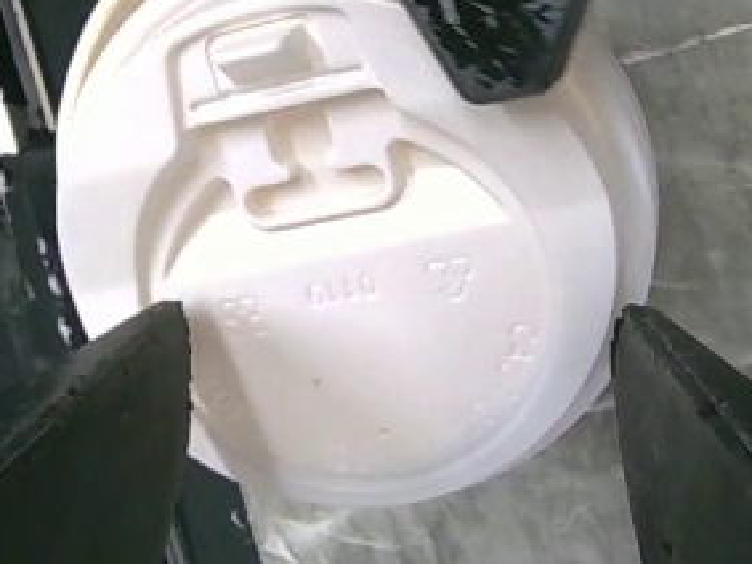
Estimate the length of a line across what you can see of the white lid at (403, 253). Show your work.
Actual span: about 8.9 cm
Opposite edges: (74, 64), (604, 368)
Apparent span = sqrt((604 - 74)^2 + (368 - 64)^2) = 611 px
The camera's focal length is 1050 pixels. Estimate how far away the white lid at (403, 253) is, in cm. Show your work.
Distance from the camera = focal length * actual span / apparent span = 1050 * 8.9 / 611 = 15.3 cm
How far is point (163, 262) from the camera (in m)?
0.150
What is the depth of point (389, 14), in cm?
13.6
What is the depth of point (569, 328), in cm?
14.3
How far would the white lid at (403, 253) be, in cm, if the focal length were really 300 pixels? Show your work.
Distance from the camera = focal length * actual span / apparent span = 300 * 8.9 / 611 = 4.4 cm
